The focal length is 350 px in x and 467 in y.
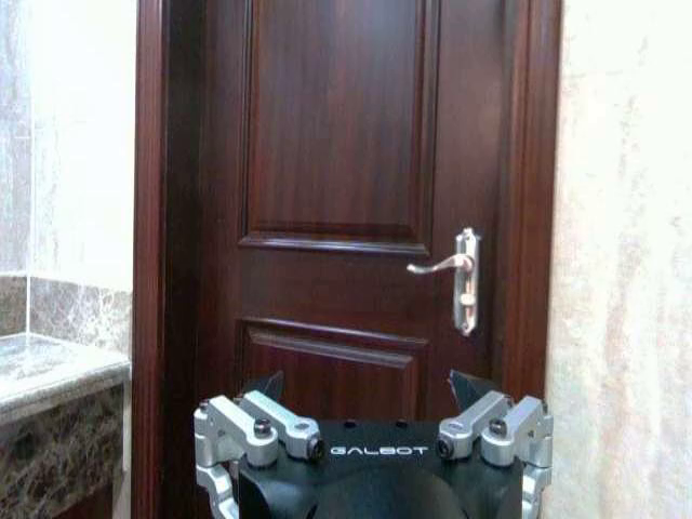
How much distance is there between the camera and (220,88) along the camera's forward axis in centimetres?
83.2

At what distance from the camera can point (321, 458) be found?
12.4 centimetres

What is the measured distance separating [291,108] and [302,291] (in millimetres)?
300

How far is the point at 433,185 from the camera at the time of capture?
671mm

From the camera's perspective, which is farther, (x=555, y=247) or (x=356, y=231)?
(x=356, y=231)

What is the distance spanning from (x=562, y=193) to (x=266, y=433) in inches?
21.10

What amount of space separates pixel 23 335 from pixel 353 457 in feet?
3.59

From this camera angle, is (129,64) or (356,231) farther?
(129,64)

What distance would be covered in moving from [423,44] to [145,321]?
71.9cm

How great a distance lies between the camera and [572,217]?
514 mm

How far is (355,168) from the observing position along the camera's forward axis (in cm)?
72.4

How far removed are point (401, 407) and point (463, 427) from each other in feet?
1.95

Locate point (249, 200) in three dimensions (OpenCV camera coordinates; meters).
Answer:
(-0.230, -0.109, 0.808)

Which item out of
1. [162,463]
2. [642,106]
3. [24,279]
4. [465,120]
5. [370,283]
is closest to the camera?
[642,106]

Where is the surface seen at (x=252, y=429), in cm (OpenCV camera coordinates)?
(-3.6, 4.6, 13.0)

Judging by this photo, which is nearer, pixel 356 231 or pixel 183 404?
pixel 356 231

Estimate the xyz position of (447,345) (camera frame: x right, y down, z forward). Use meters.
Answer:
(0.183, 0.115, 0.664)

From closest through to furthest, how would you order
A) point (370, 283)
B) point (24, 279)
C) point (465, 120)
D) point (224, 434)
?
point (224, 434), point (465, 120), point (370, 283), point (24, 279)

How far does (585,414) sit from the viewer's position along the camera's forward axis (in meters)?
0.51

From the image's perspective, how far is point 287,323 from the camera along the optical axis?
0.78 metres

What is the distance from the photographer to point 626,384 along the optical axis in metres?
0.49

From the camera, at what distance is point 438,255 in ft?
2.20

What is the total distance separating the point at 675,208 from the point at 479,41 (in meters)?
0.36
